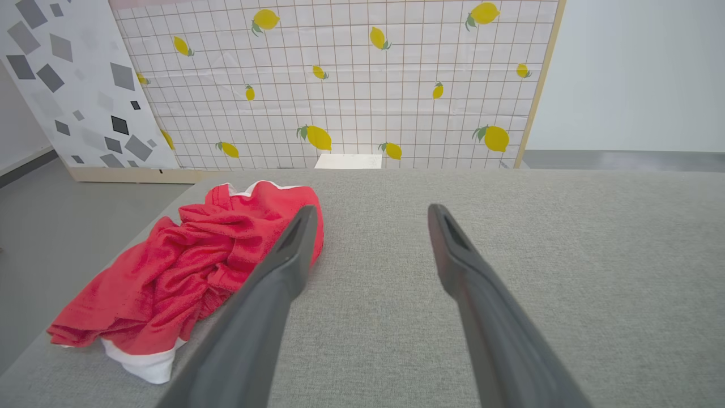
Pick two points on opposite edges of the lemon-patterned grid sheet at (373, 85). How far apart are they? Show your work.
Real span ≈ 125.3 cm
Edges: (142, 85), (536, 85)
Apparent span = 536 − 142 = 394 px
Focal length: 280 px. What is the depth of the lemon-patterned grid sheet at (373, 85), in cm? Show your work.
Distance = focal length × real span / apparent span = 280 × 125.3 / 394 = 89.0 cm
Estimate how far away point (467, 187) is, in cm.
38.8
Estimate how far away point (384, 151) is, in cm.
96.8
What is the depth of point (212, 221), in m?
0.24
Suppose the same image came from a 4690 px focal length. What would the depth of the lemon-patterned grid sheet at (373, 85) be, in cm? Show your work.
Distance = focal length × real span / apparent span = 4690 × 125.3 / 394 = 1491.5 cm
